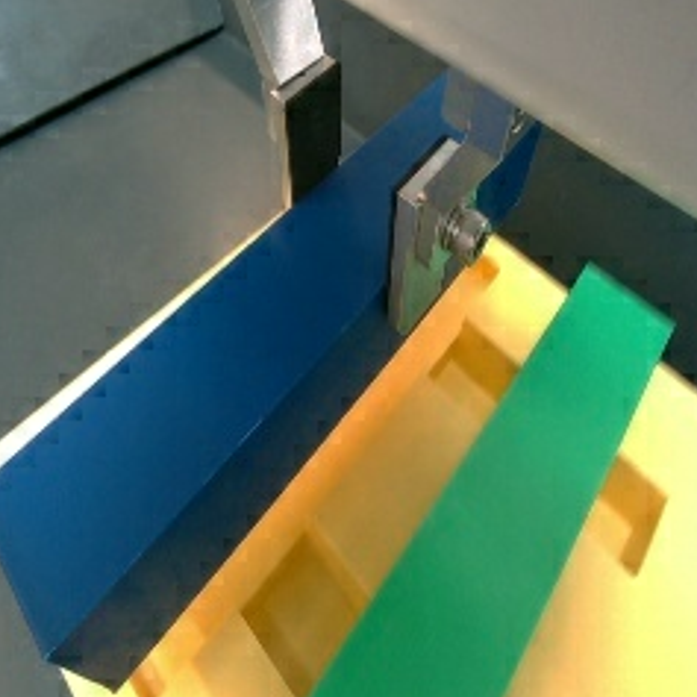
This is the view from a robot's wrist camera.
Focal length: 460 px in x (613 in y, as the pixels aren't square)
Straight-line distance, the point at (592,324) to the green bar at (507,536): 3.2 inches.
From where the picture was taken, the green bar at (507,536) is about 5.5 inches away.
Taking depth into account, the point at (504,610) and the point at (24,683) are 7.4 inches apart.
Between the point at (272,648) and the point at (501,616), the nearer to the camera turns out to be the point at (501,616).
